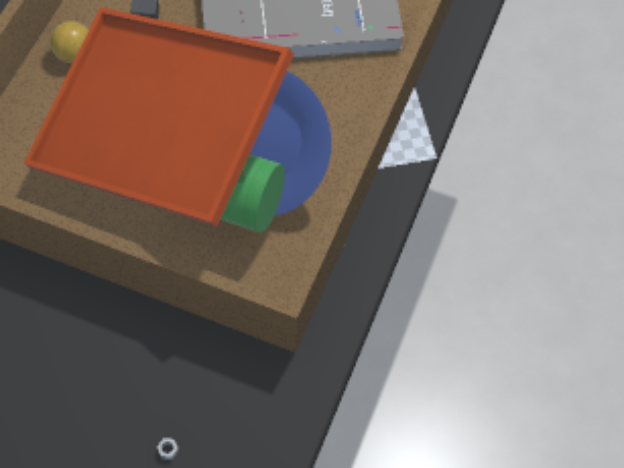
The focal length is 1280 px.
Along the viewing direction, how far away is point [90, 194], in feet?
It's roughly 4.1 ft from the lens.
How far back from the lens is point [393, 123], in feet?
Estimated at 4.2 ft.
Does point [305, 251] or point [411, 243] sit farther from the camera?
Point [411, 243] sits farther back.
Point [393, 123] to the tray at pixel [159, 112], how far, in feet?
About 0.8 ft, straight-line.
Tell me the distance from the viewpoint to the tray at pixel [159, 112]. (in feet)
Around 3.8 ft.
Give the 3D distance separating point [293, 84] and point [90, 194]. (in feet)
Roughly 0.8 ft.
